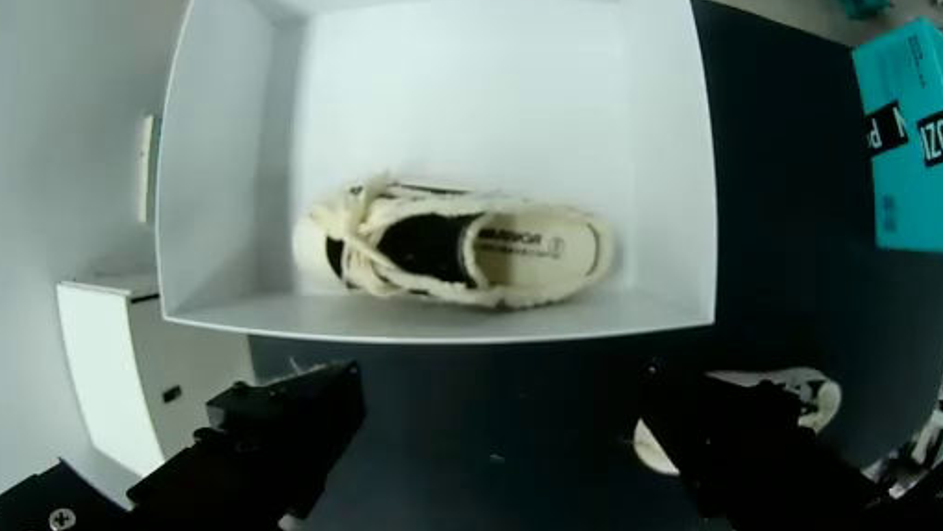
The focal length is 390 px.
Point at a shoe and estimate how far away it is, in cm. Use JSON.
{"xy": [385, 239], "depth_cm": 28.2}
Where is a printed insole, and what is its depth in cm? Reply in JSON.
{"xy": [529, 250], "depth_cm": 31.8}
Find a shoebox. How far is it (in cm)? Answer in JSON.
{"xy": [365, 45], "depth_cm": 34.0}
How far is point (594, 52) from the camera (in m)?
0.341
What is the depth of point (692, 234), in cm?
23.1
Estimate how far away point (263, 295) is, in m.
0.328
